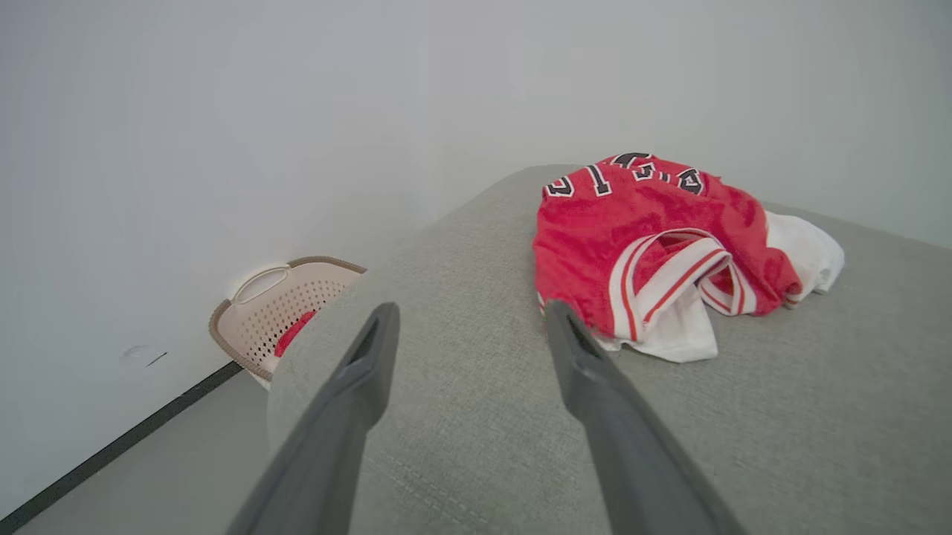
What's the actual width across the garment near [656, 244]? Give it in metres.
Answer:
Approx. 0.180 metres
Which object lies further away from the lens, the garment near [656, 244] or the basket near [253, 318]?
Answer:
The basket
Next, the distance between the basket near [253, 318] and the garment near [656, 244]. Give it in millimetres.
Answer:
Approx. 696 millimetres
